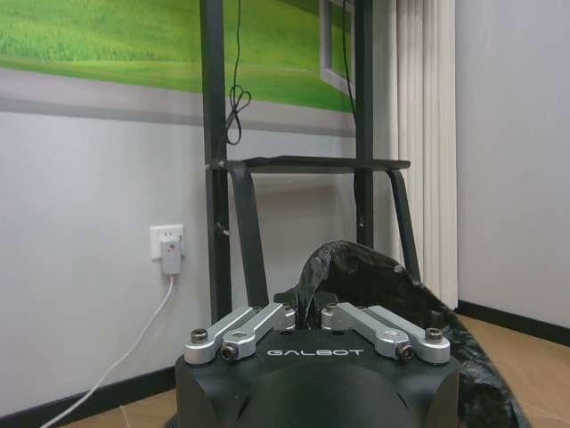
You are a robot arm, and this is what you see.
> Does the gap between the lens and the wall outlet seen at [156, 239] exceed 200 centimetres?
no
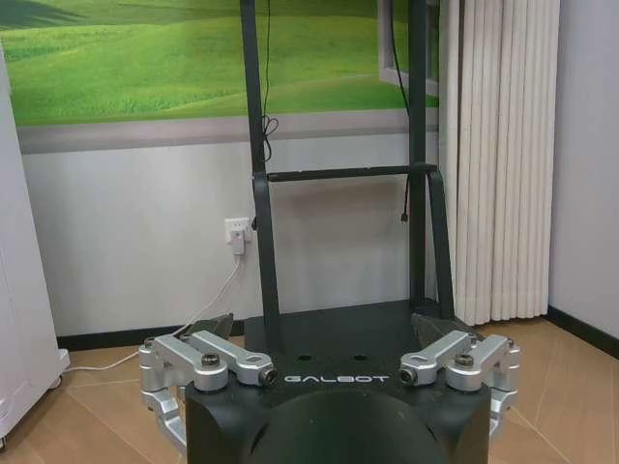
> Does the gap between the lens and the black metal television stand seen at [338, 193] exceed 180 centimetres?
no
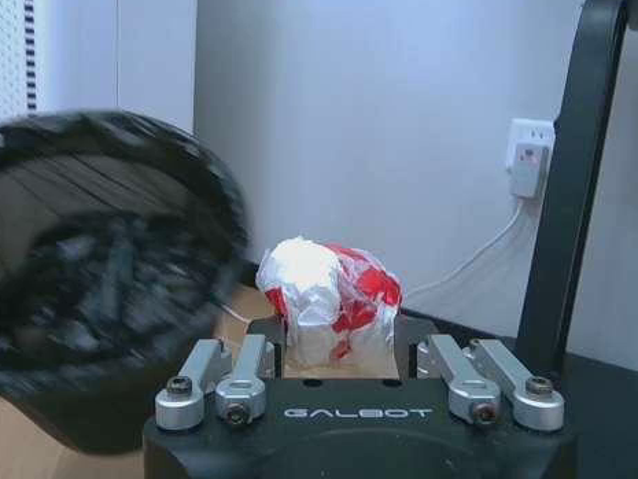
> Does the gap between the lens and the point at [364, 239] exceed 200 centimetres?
no
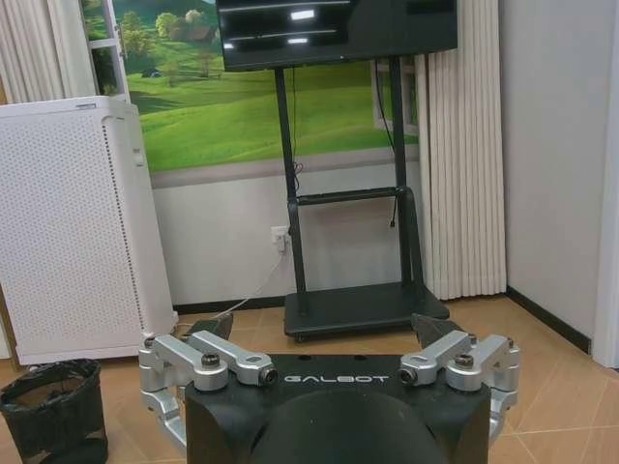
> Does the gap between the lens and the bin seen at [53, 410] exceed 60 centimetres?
yes
